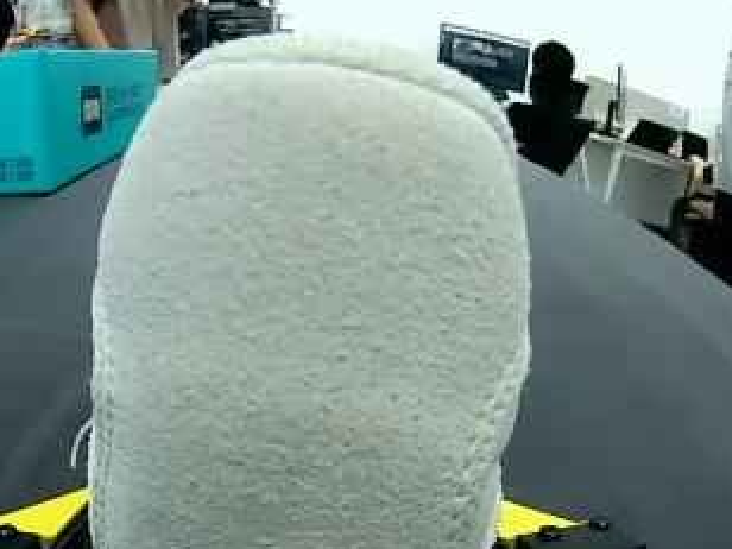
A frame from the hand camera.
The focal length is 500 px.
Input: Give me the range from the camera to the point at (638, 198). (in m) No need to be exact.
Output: 3.33 m.
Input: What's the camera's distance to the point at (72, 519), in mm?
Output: 75 mm.
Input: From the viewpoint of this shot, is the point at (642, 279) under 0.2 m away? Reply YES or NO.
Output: NO.
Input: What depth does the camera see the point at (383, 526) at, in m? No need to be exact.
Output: 0.05 m.
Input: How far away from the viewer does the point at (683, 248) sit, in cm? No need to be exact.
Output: 286 cm.
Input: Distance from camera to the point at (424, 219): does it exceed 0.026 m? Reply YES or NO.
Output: YES.
